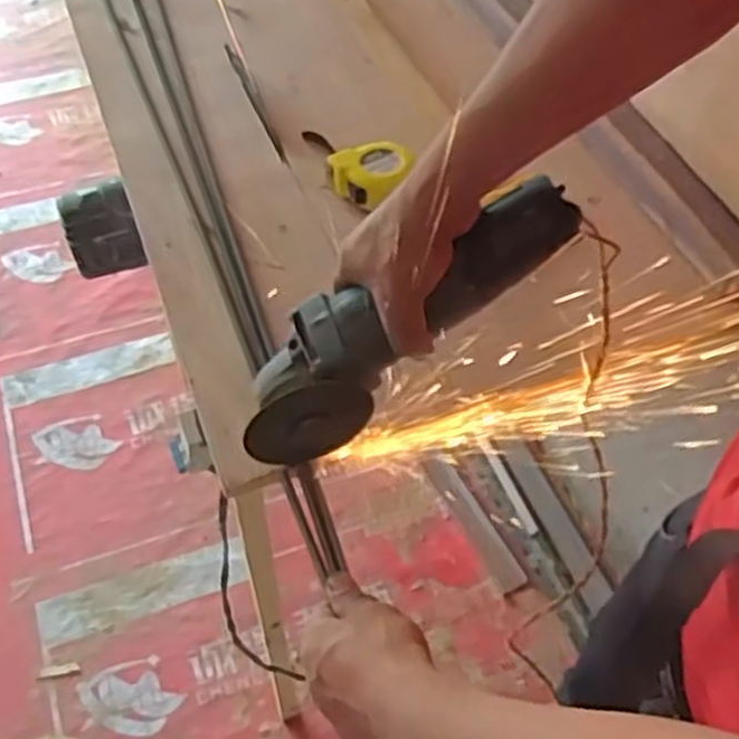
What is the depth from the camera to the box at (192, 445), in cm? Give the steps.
Edges: (181, 412), (200, 472)
Physical size across the line of sight ≈ 5.3 cm
Size in pixels = √((200 - 181)² + (472 - 412)²) = 63 px
Focal length ≈ 870 px
Depth = focal length · physical size / size in pixels = 870 · 5.3 / 63 = 73.2 cm
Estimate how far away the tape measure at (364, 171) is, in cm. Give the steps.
Edges: (325, 160), (414, 160)
Physical size across the line of sight ≈ 8.4 cm
Size in pixels = 414 - 325 = 89 px
Depth = focal length · physical size / size in pixels = 870 · 8.4 / 89 = 82.1 cm
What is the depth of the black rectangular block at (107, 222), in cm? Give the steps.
Edges: (86, 187), (114, 274)
Physical size across the line of sight ≈ 10.0 cm
Size in pixels = √((114 - 86)² + (274 - 187)²) = 91 px
Depth = focal length · physical size / size in pixels = 870 · 10.0 / 91 = 95.6 cm
